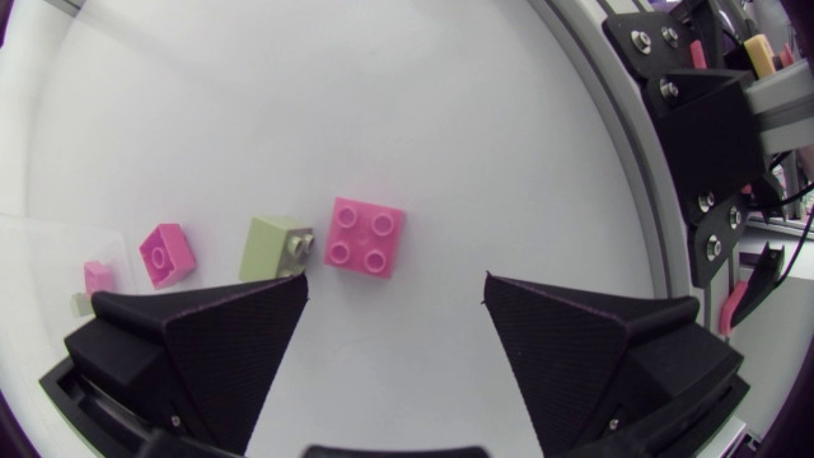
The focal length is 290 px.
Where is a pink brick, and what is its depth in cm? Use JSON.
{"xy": [365, 223], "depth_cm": 12.5}
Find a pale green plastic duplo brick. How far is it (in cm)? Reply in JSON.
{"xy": [281, 237], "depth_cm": 11.5}
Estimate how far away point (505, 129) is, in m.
0.140
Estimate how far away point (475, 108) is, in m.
0.141
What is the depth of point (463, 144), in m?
0.141
